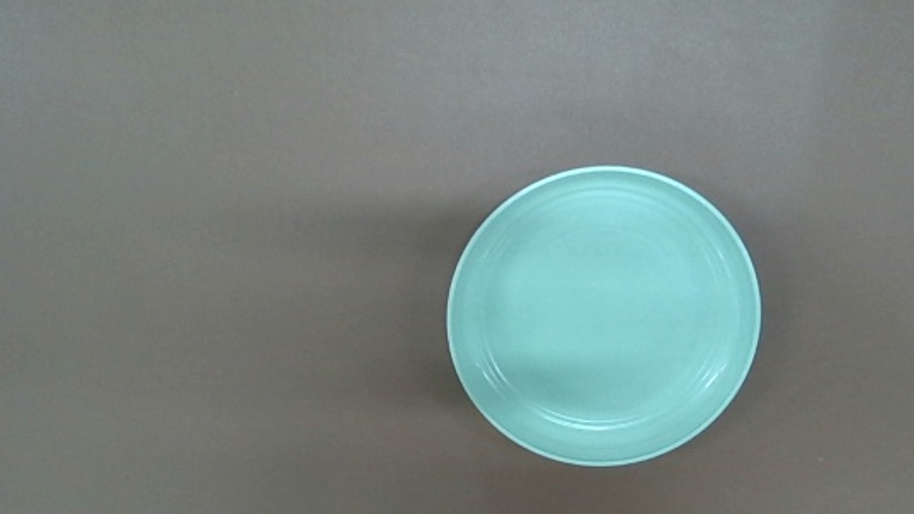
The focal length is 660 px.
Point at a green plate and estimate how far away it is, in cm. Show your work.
Location: (603, 320)
Edges: (448, 316), (759, 316)
Size in the image = 759 - 448 = 311 px
Real size ≈ 19.6 cm
Depth = focal length × real size / size in the image = 660 × 19.6 / 311 = 41.6 cm
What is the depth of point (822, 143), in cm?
40.0
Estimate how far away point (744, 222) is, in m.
0.418
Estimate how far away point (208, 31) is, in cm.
39.4
